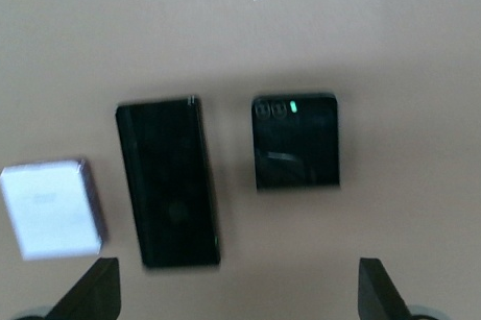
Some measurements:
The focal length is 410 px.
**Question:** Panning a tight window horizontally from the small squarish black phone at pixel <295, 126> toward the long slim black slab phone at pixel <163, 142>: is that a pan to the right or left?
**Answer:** Left.

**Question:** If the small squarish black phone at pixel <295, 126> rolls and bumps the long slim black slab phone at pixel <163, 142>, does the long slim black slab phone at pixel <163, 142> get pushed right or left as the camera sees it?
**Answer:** Left.

